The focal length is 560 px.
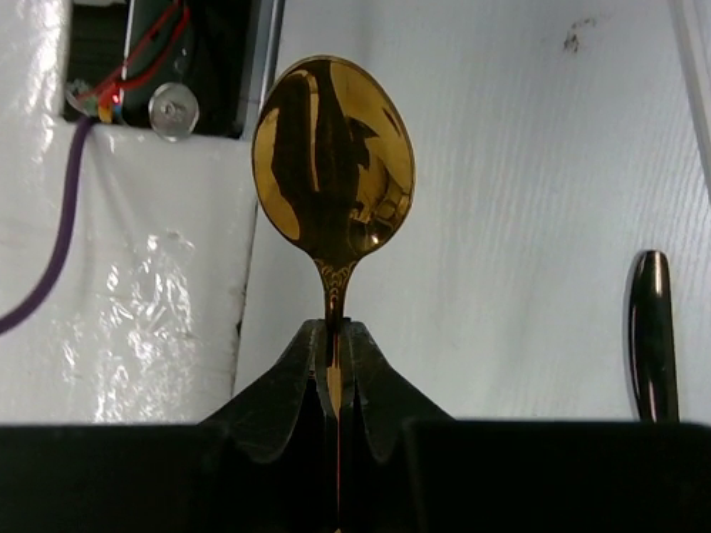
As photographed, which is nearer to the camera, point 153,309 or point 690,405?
point 690,405

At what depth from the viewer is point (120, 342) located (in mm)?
308

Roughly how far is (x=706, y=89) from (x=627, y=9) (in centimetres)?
4.7

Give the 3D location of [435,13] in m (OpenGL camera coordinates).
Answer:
(0.037, 0.118, -0.259)

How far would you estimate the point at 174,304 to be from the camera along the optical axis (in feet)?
0.98

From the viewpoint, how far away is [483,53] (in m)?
0.26

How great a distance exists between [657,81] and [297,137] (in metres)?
0.20

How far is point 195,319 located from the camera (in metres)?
0.30

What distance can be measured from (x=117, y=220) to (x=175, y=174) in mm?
44

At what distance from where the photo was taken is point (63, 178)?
1.024ft

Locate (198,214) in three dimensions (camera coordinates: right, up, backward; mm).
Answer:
(-83, 28, -293)

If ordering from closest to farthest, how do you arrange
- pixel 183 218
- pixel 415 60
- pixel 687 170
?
1. pixel 687 170
2. pixel 415 60
3. pixel 183 218

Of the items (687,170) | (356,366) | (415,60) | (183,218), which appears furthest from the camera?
(183,218)

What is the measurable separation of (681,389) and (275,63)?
23.9 cm

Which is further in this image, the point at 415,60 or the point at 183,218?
the point at 183,218

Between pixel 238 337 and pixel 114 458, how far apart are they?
265 millimetres

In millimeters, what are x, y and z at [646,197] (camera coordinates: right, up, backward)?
(124, 29, -242)

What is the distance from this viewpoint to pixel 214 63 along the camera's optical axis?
0.28 meters

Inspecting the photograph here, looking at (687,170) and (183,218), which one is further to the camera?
(183,218)

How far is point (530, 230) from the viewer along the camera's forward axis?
25.4 centimetres

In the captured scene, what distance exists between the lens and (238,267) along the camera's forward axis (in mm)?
290

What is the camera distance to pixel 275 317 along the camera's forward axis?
0.940ft

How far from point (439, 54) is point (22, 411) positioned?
1.015 ft
